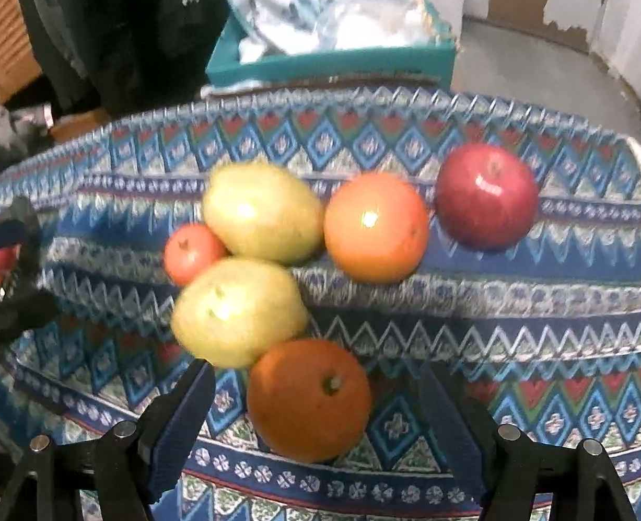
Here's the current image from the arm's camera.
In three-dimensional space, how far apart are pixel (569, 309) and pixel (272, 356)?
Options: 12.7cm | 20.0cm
20.0cm

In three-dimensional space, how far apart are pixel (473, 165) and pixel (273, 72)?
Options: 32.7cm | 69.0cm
32.7cm

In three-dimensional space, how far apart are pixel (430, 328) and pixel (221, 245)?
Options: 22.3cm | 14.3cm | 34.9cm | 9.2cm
14.3cm

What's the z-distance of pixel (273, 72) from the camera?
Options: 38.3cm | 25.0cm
38.3cm

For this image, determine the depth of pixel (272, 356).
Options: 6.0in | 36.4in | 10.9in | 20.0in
6.0in

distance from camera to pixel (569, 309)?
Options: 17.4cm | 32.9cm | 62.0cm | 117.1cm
17.4cm

